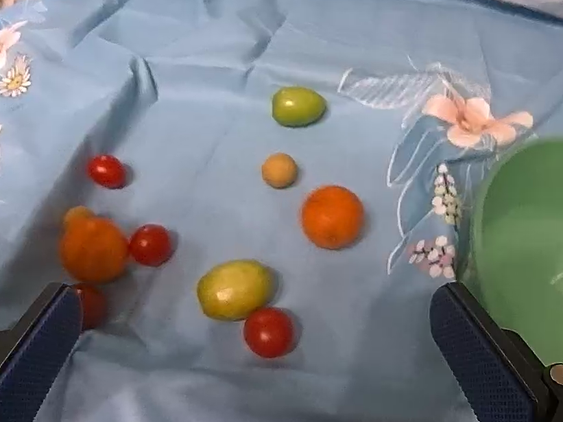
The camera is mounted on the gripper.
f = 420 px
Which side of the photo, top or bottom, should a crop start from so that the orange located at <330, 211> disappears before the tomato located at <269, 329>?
top
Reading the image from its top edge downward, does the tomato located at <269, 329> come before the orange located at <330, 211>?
no
